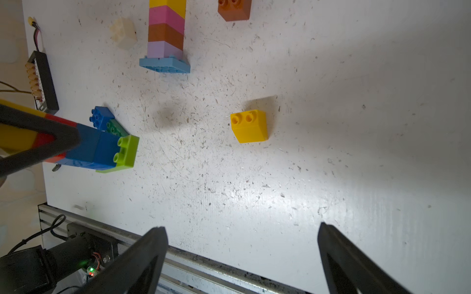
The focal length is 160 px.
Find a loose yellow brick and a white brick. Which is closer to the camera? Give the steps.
Loose yellow brick: pixel (249, 125), depth: about 17.1 cm
White brick: pixel (123, 33), depth: about 26.5 cm
Depths: 17.1 < 26.5
Closer: loose yellow brick
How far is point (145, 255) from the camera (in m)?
0.082
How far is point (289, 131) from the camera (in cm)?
18.4
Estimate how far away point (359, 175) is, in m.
0.161
